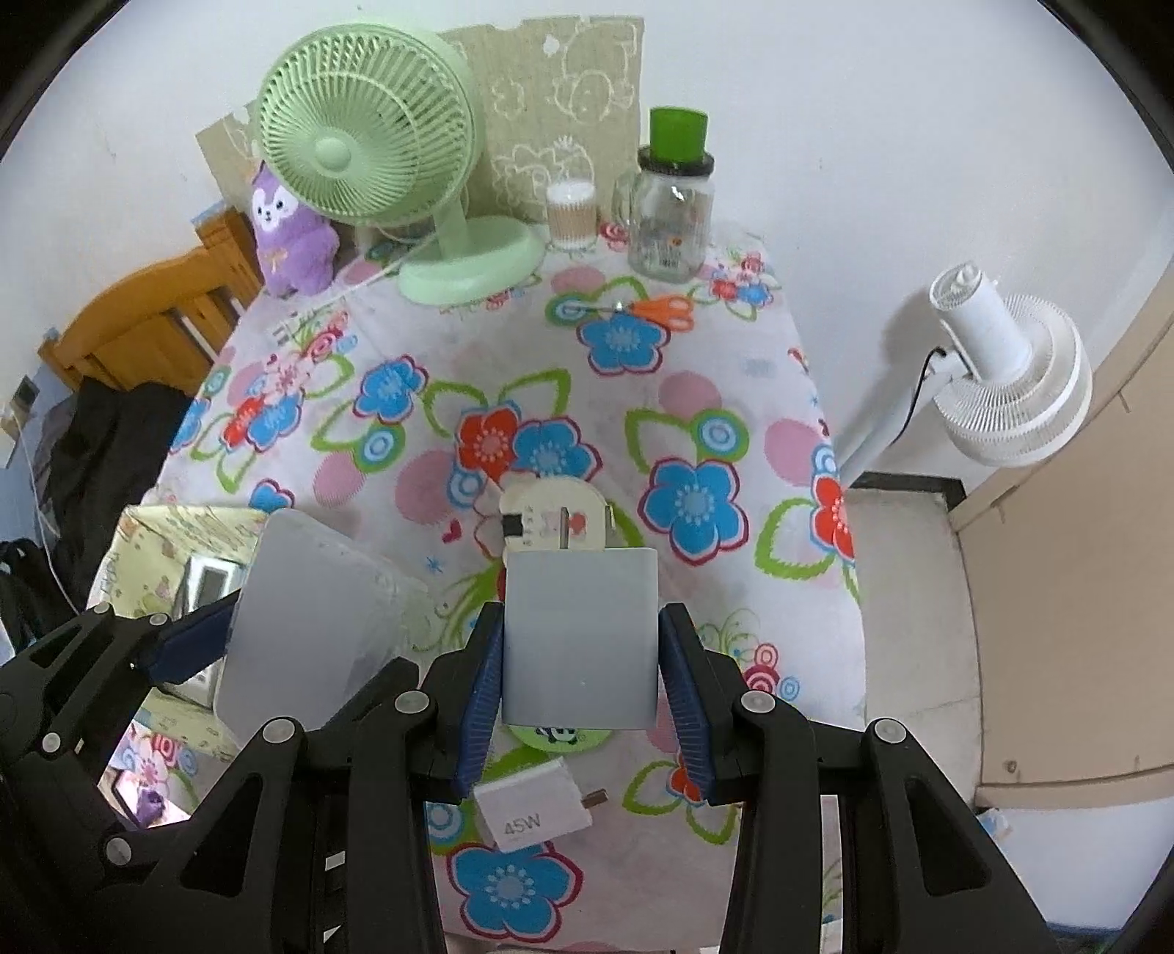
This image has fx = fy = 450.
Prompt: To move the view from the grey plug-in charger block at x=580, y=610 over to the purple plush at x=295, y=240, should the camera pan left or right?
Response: left

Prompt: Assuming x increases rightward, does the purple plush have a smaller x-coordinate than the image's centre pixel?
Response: yes

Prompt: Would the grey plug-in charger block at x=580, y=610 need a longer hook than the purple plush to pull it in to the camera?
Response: no

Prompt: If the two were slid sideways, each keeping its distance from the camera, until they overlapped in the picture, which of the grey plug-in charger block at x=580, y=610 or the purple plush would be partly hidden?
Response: the purple plush

